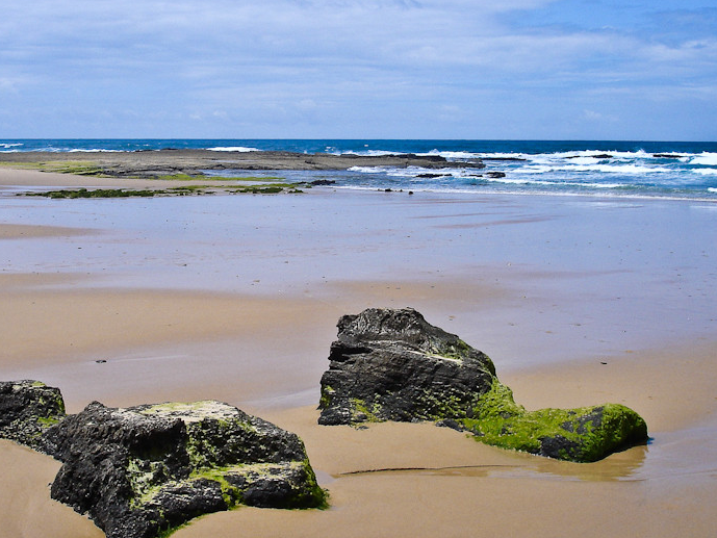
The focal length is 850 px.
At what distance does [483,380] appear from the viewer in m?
5.89

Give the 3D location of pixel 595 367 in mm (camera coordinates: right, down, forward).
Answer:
(2078, 870, 7613)

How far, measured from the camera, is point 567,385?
7.07 m

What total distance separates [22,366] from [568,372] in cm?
478

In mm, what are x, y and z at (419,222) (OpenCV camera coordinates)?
(1589, -1220, 22282)

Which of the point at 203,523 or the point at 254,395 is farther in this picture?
the point at 254,395

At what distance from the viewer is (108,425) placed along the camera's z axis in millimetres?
4150

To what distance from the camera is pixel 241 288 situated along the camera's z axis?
11261 millimetres

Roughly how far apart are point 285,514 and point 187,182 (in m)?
36.5

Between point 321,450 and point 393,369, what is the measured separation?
0.91 meters

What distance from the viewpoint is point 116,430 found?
13.5ft

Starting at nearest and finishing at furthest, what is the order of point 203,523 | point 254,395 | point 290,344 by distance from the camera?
1. point 203,523
2. point 254,395
3. point 290,344

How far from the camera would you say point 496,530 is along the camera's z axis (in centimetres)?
426

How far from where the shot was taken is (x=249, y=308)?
32.6 ft

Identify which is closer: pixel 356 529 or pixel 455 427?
pixel 356 529

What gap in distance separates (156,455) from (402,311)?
2621mm

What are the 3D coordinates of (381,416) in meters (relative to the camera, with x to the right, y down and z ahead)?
(0.15, 1.02, 5.85)

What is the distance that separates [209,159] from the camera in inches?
2688

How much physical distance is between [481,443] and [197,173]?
1767 inches

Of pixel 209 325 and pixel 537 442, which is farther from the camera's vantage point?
pixel 209 325

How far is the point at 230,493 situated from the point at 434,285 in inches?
309

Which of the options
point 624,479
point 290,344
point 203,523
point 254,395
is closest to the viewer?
point 203,523

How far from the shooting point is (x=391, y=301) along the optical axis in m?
10.5
